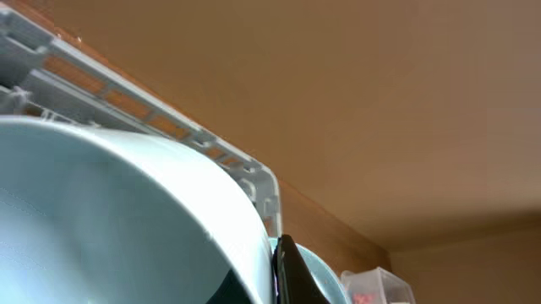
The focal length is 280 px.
Looking through the camera, the surface at (156, 266) is about 10.4 centimetres away.
Between the surface at (79, 62) and the carried bowl at (127, 220), the one that lies farther from the camera is the surface at (79, 62).
The surface at (293, 232) appears at a camera distance of 61.6 centimetres.
The extra depth of the surface at (368, 52) over the surface at (26, 41) is 15.2 centimetres.
The distance from the camera to the surface at (424, 46) comes out to 37.6 centimetres.
The surface at (457, 233) sits 97.0 centimetres from the camera.
